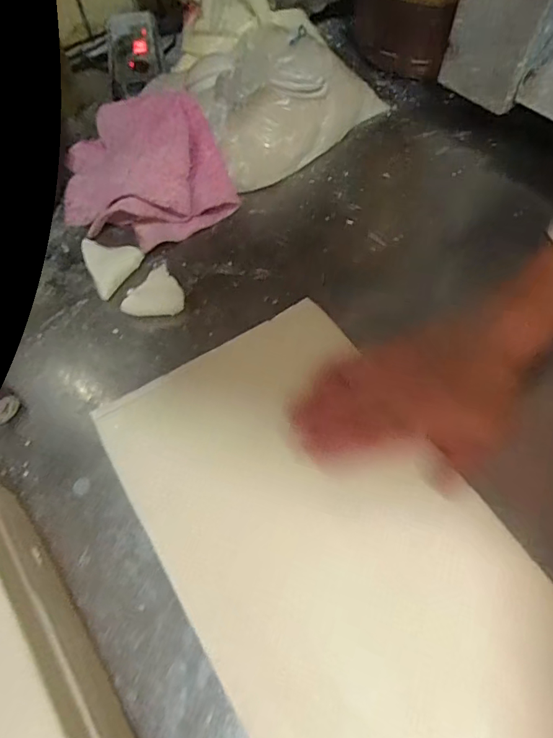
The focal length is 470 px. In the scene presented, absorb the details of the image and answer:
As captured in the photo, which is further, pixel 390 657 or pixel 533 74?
pixel 533 74

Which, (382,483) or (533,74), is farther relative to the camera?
(533,74)

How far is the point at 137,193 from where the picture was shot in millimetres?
405

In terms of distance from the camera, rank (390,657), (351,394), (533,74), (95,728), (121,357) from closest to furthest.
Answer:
1. (95,728)
2. (390,657)
3. (351,394)
4. (121,357)
5. (533,74)

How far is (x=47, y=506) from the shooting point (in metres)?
0.332

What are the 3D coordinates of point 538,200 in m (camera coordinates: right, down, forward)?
(0.247, -0.159, 0.445)

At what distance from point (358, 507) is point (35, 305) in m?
0.312

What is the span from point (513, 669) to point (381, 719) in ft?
0.262

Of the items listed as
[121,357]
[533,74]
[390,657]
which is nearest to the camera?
[390,657]

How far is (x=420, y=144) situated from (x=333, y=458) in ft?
1.172

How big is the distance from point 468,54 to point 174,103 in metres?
0.283

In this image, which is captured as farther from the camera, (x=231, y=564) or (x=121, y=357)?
(x=121, y=357)

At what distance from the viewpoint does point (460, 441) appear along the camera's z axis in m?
0.308

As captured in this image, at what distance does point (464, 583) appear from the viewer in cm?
28.7

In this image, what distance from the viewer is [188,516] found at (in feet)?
0.997

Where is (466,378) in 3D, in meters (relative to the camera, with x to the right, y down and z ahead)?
(0.123, 0.006, 0.307)

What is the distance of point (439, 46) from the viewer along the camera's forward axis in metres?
0.487

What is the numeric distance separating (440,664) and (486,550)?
0.231 feet

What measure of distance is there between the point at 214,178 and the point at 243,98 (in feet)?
0.228

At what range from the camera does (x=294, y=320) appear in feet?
1.211

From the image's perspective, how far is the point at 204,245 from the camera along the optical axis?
0.431 metres

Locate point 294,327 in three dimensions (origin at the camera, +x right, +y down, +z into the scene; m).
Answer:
(0.014, -0.032, 0.366)

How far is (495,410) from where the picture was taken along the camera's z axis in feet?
1.006
